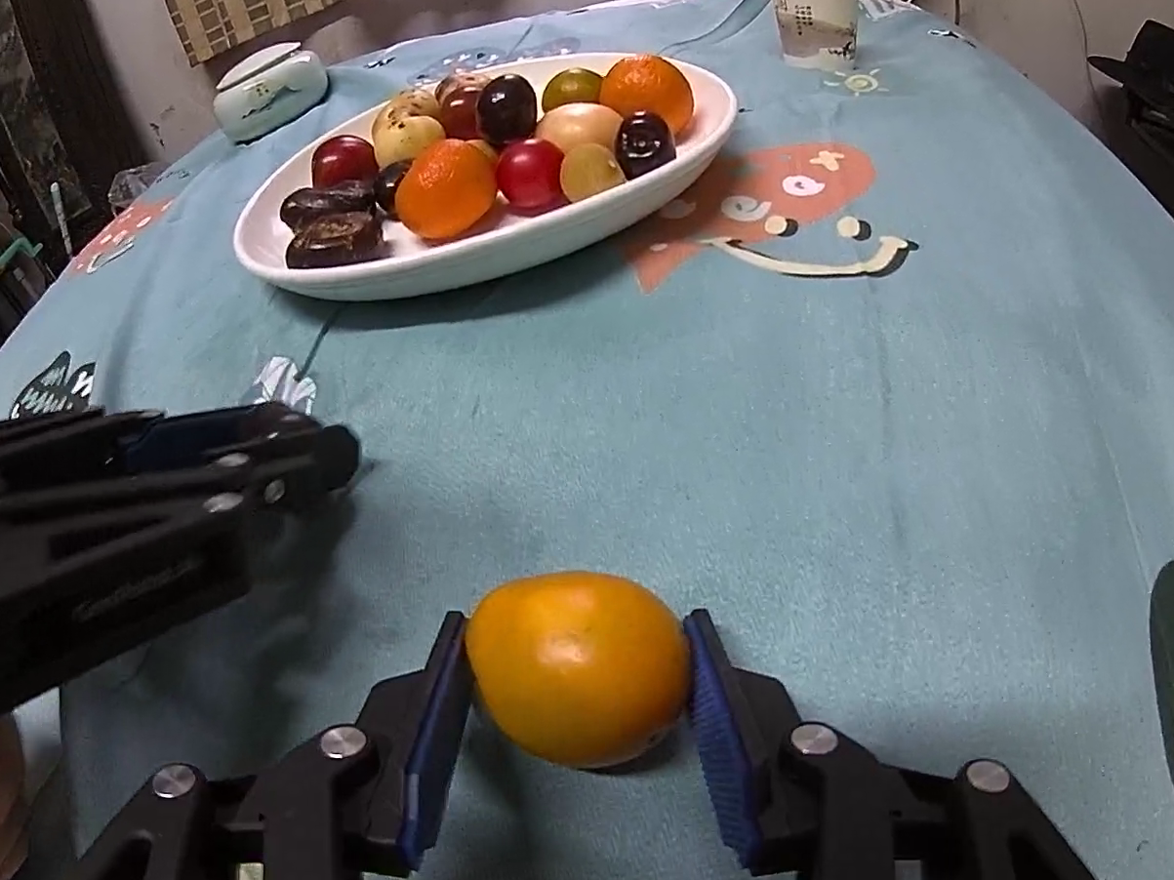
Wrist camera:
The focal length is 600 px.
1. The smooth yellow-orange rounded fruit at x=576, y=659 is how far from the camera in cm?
9.3cm.
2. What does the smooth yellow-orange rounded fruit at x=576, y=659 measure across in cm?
3.8cm.
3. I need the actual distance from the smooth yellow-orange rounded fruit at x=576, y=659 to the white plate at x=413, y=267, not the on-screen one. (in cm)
14.4cm.
